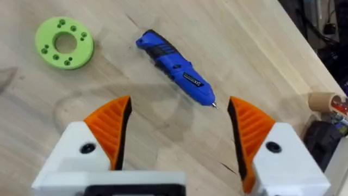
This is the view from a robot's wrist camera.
Depth reading at the spot at (1, 43) (cm)? A rough figure will do.
30 centimeters
